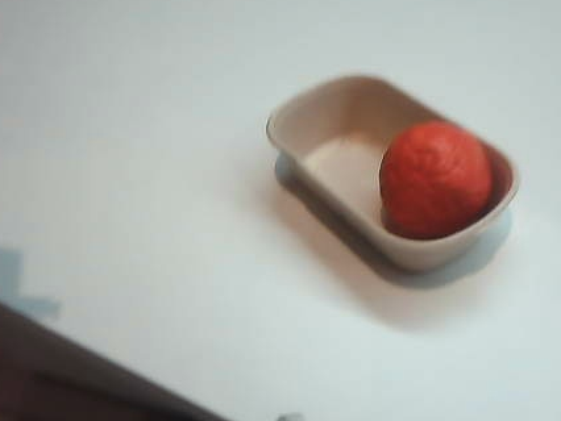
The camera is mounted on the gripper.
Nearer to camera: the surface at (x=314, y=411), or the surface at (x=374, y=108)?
the surface at (x=314, y=411)
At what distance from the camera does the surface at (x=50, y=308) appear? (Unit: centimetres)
42.2 centimeters
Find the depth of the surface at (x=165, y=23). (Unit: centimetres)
67.5 centimeters
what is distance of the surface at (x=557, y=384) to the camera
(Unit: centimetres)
33.4 centimeters
